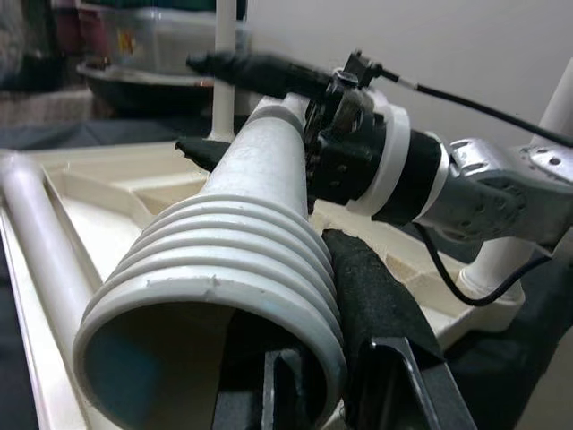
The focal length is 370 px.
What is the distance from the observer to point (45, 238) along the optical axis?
0.891ft

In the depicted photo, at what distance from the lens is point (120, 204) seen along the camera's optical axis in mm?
364

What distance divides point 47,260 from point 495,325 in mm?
359

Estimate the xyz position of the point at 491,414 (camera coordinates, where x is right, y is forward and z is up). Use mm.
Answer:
(137, 251, -136)

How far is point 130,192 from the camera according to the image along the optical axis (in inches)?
14.64

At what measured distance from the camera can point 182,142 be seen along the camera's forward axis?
0.729ft

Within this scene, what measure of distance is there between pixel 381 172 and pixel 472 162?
5.4 cm

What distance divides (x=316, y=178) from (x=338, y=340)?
0.414 feet

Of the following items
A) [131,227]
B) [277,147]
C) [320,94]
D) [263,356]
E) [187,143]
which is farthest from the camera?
[131,227]

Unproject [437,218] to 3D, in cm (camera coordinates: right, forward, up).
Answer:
(7.9, 19.9, -0.1)

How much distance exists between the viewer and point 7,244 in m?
0.275

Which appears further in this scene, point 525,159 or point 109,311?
point 525,159

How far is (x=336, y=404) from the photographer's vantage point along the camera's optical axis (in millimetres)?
61

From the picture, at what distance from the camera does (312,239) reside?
0.071m

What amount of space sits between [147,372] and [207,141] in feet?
0.574

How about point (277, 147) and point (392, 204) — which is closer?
point (277, 147)

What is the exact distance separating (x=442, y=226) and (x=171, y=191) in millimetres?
260

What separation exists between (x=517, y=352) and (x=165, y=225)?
13.20 inches

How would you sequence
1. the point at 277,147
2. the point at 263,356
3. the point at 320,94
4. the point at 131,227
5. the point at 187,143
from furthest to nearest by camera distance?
the point at 131,227 → the point at 187,143 → the point at 320,94 → the point at 277,147 → the point at 263,356

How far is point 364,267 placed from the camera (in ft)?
0.238

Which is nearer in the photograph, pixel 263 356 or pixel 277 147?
pixel 263 356

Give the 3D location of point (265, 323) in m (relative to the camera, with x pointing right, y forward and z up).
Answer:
(-0.004, 0.056, -0.017)

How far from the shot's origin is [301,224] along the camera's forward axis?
0.073 meters
